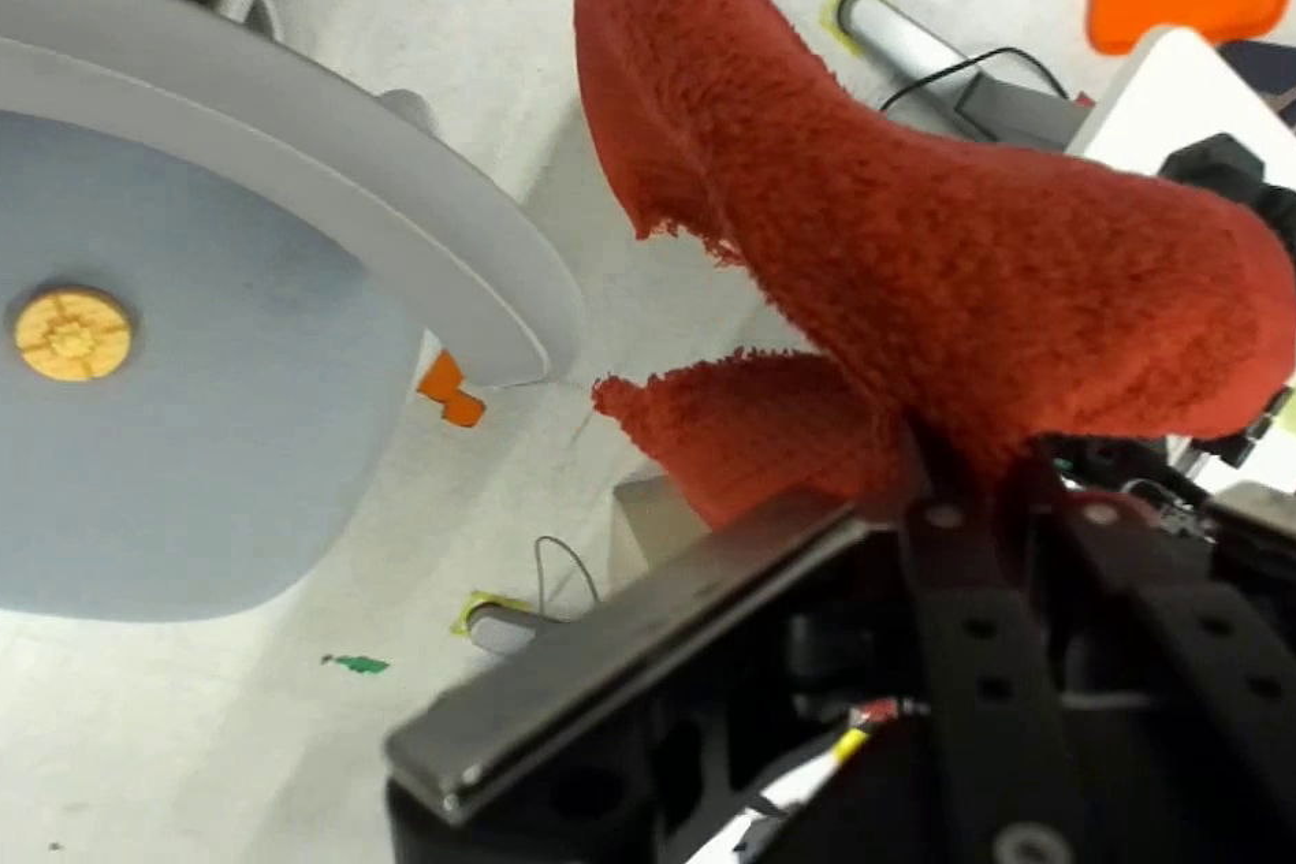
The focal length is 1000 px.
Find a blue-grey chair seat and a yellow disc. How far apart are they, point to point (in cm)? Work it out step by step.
Blue-grey chair seat: at (200, 480), depth ≈ 85.0 cm
Yellow disc: at (74, 335), depth ≈ 76.1 cm
Difference in the image plane ≈ 12.7 cm
Depth difference = 85.0 − 76.1 = 8.9 cm
Distance = √(difference in the image plane² + depth difference²) = √(12.7² + 8.9²) = 15.5 cm
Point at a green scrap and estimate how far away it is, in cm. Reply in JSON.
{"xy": [358, 663], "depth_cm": 148.9}
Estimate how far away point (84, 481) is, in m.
0.817
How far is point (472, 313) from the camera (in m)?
0.518
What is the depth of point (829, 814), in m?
0.087
